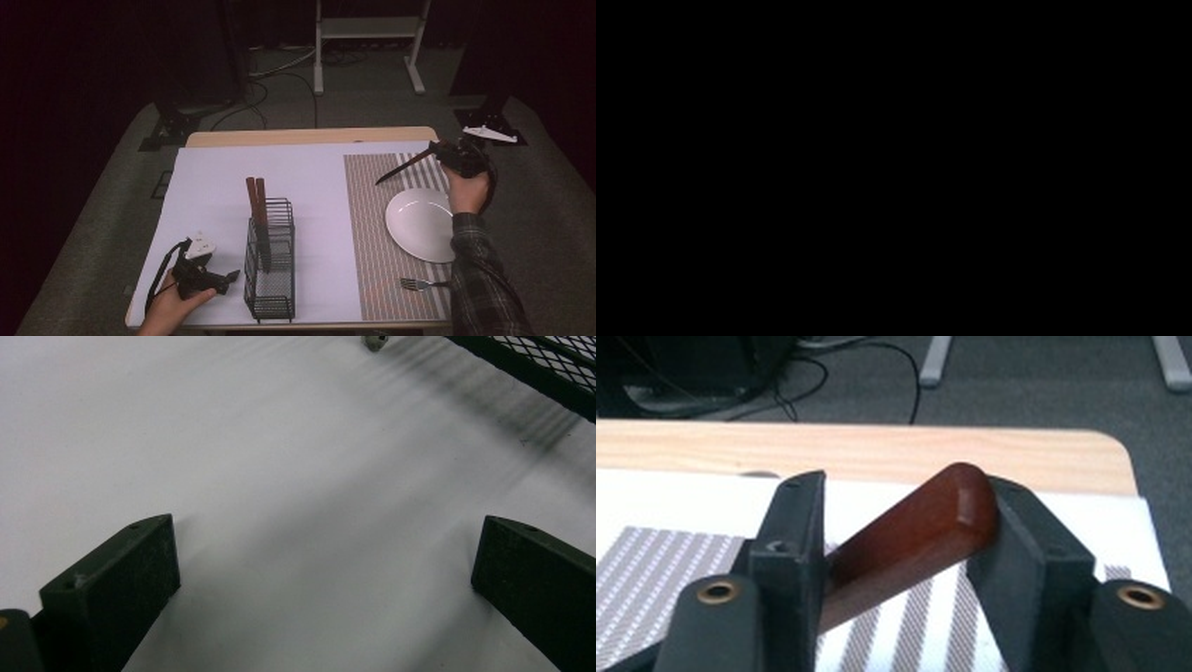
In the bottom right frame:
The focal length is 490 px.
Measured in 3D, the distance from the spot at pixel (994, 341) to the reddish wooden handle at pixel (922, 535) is 1928 millimetres.
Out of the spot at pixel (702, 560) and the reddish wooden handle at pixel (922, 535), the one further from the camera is the spot at pixel (702, 560).
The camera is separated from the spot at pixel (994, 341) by 1877 millimetres.
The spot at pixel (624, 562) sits 274 millimetres from the camera.
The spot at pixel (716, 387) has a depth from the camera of 1565 millimetres.
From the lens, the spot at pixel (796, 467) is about 354 millimetres away.
